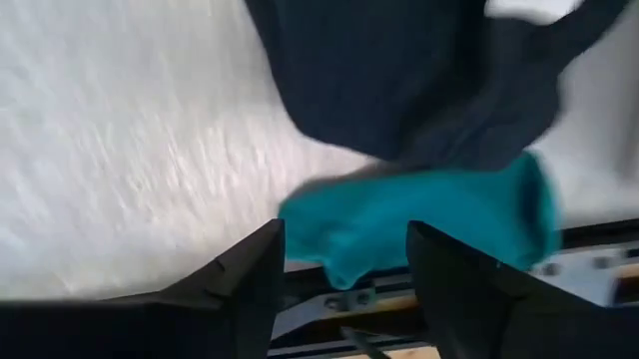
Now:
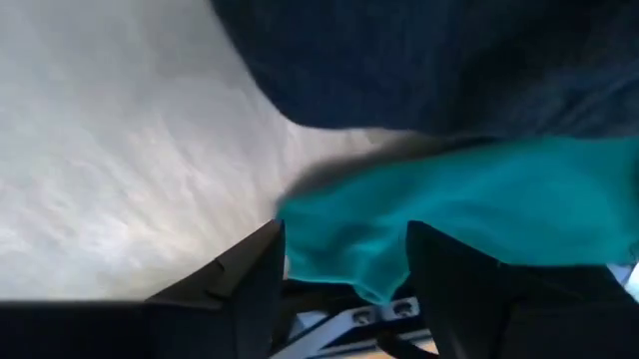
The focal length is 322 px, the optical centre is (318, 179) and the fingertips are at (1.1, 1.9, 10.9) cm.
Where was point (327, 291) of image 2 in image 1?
[305, 276]
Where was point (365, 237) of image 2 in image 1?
[339, 234]
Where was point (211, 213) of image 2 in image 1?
[236, 206]
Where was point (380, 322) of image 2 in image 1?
[346, 309]
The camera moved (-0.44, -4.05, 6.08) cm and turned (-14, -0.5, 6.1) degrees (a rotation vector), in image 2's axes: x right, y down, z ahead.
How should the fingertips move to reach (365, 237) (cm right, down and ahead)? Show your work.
Match in image 1: (339, 234)
Lens distortion: small
With the camera's turn undone = (339, 234) rotated by (14, 0.5, -6.1) degrees = (343, 152)
Shift in y = 152 - 237 = -85 px
Pixels from centre = 152 - 179 = -27 px
Depth = (focal length · move down - pixels from centre · move ahead) / shift = (322 · (-4.05) - (-27) · 6.08) / (-85) = (-1304.1 - (-164.16)) / (-85) = -1139.94 / (-85) = 13.4 cm
Right of the camera = (x - centre x) · depth / focal length = (365 - 318) · 13.4 / 322 = 2.0 cm
Down from the camera = (y - centre y) · depth / focal length = (237 - 179) · 13.4 / 322 = 2.4 cm
Offset = (right, down, depth) - fingertips = (2.0, 2.4, 13.4) - (1.1, 1.9, 10.9) = (0.9, 0.5, 2.5) cm
Is that point where the fingertips would close? no
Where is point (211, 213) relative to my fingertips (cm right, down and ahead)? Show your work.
Match in image 1: (236, 206)
Lens distortion: small
With the camera's turn undone = (236, 206) rotated by (14, 0.5, -6.1) degrees = (238, 136)
Shift in y = 136 - 213 = -77 px
Pixels from centre = 136 - 179 = -43 px
Depth = (focal length · move down - pixels from centre · move ahead) / shift = (322 · (-4.05) - (-43) · 6.08) / (-77) = (-1304.1 - (-261.44)) / (-77) = -1042.66 / (-77) = 13.5 cm
Right of the camera = (x - centre x) · depth / focal length = (211 - 318) · 13.5 / 322 = -4.5 cm
Down from the camera = (y - centre y) · depth / focal length = (213 - 179) · 13.5 / 322 = 1.4 cm
Offset = (right, down, depth) - fingertips = (-4.5, 1.4, 13.5) - (1.1, 1.9, 10.9) = (-5.6, -0.5, 2.6) cm
Is that point where the fingertips would close? no
